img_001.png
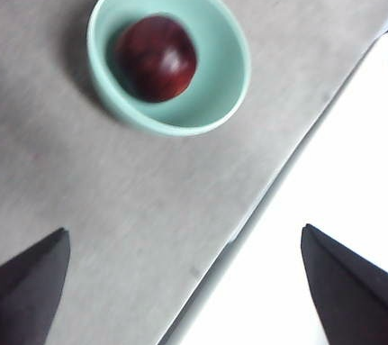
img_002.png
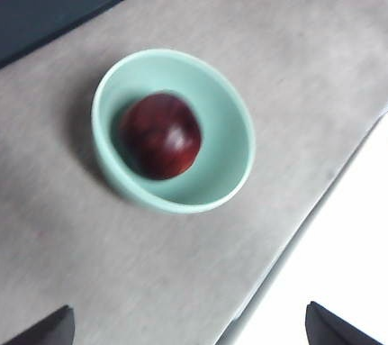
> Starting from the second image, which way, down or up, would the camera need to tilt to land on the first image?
down
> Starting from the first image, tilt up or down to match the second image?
up
